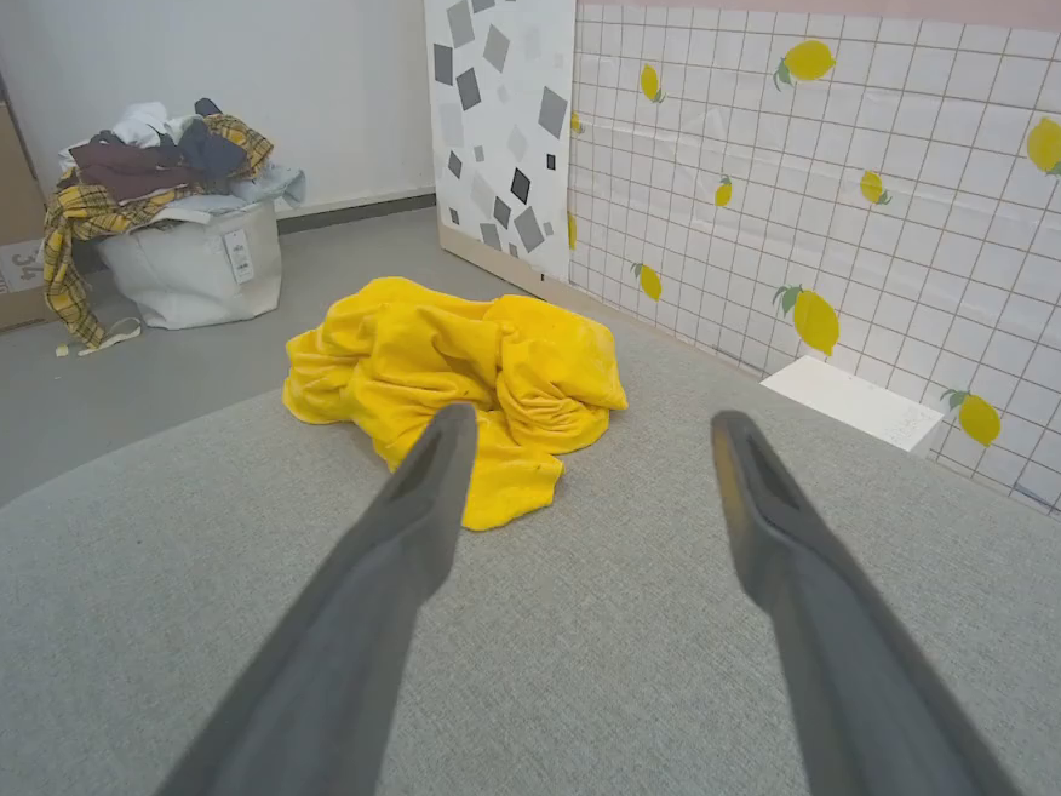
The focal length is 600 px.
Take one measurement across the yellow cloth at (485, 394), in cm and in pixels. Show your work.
Physical span ~ 17.5 cm
Edges: (341, 300), (571, 450)
Span in the image = sqrt((571 - 341)**2 + (450 - 300)**2) = 275 px
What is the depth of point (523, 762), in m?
0.214
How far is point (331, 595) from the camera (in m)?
0.069
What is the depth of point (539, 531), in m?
0.310
